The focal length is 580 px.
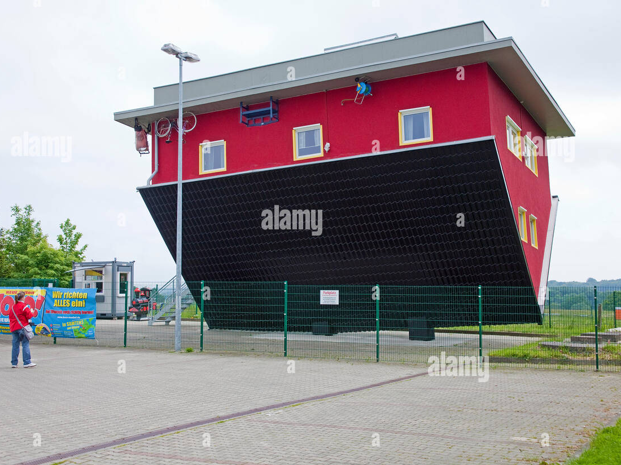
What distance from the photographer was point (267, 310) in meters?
19.3

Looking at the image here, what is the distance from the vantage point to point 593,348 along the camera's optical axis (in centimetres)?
1528

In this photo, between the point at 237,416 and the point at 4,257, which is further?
the point at 4,257

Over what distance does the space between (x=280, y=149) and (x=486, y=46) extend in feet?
25.2

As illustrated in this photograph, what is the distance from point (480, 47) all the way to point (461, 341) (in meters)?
9.13

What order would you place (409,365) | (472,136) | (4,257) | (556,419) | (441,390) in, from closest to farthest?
(556,419) → (441,390) → (409,365) → (472,136) → (4,257)

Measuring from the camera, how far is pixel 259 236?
2158 centimetres

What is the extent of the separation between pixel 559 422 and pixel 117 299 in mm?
27204

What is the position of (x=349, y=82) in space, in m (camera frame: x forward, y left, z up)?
(19.62, -1.29, 5.01)

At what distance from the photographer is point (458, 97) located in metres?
17.9

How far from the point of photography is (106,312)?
103 ft

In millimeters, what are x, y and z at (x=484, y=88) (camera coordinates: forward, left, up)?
(17504, -5132, 4273)

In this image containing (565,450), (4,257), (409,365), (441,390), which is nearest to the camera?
(565,450)

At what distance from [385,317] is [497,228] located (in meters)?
4.87

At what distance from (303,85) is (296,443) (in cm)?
1502

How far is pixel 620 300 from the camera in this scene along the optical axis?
1459 cm

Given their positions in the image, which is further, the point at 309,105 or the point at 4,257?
the point at 4,257

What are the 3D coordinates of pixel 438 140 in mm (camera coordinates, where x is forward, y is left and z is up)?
(18024, -3927, 2831)

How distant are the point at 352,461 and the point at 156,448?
2225 millimetres

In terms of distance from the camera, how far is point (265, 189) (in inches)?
813

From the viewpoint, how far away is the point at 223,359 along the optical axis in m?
15.8

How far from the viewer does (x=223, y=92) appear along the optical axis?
73.2ft

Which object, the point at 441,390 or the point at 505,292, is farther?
the point at 505,292
